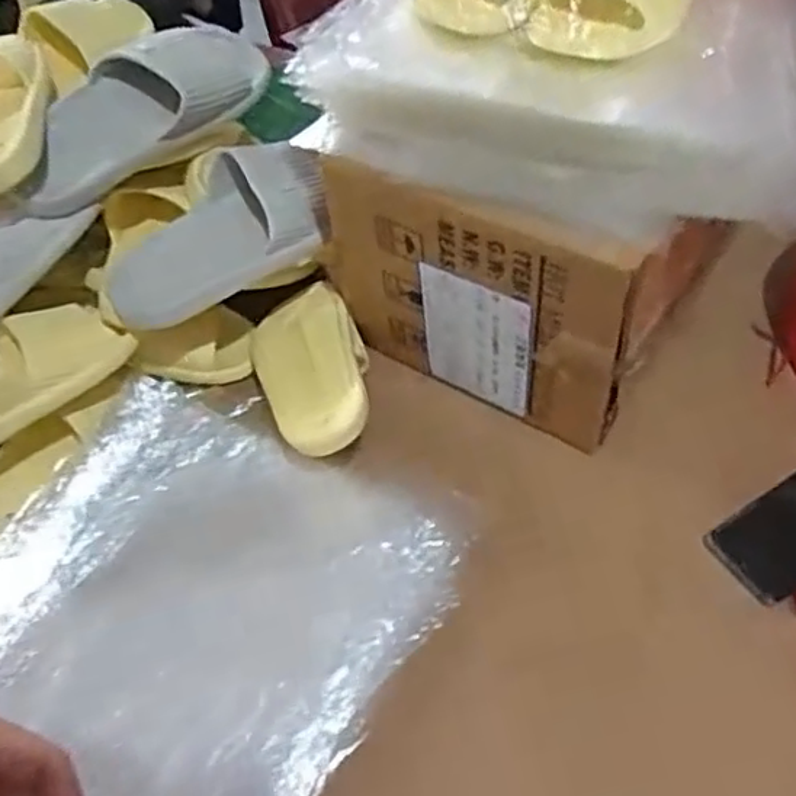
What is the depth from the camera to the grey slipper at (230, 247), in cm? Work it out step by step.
Edge pixels: (105, 285), (319, 178)
Physical span parallel to the image plane ≈ 23.5 cm
Apparent span = √((319 - 105)² + (285 - 178)²) = 239 px
Focal length ≈ 830 px
Depth = focal length · physical span / apparent span = 830 · 23.5 / 239 = 81.6 cm
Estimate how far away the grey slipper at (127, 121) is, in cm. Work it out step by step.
Edge pixels: (17, 197), (262, 52)
Physical span parallel to the image plane ≈ 27.4 cm
Apparent span = √((262 - 17)² + (197 - 52)²) = 285 px
Depth = focal length · physical span / apparent span = 830 · 27.4 / 285 = 79.8 cm
